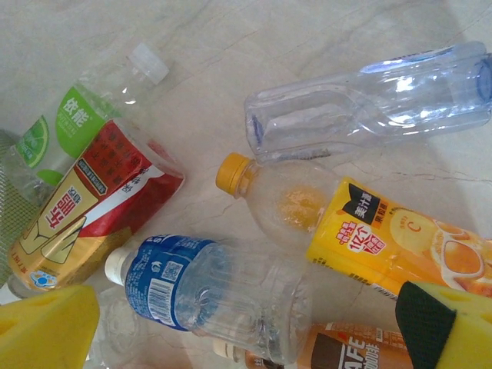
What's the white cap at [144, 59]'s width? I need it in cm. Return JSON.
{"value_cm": 1.8}
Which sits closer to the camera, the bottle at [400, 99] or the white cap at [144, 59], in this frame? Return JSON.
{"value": "bottle"}
